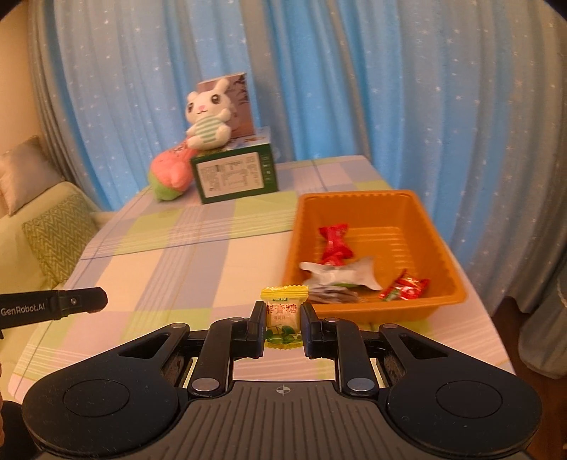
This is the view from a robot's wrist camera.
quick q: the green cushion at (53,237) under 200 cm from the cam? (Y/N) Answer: Y.
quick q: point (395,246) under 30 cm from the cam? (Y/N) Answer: N.
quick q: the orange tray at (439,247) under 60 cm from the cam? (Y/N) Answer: Y.
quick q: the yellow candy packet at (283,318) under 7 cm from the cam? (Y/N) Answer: N.
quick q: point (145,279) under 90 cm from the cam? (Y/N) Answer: Y.
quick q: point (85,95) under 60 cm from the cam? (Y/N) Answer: N.
